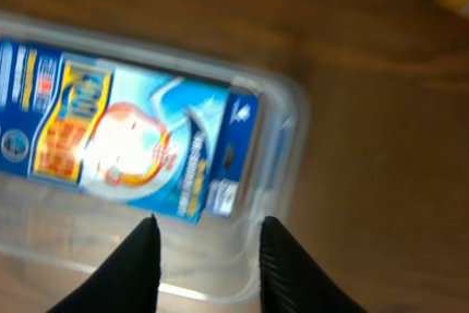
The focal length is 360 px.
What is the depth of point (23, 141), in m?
0.26
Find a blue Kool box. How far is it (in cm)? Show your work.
Position in the image: (119, 131)
Edge pixels: (100, 197), (131, 64)
Apparent size = √((131 - 100)² + (197 - 64)²) = 137 px
Real size ≈ 10.2 cm
Distance = focal length × real size / apparent size = 360 × 10.2 / 137 = 26.8 cm
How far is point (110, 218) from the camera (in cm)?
30.3
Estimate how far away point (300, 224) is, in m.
0.29
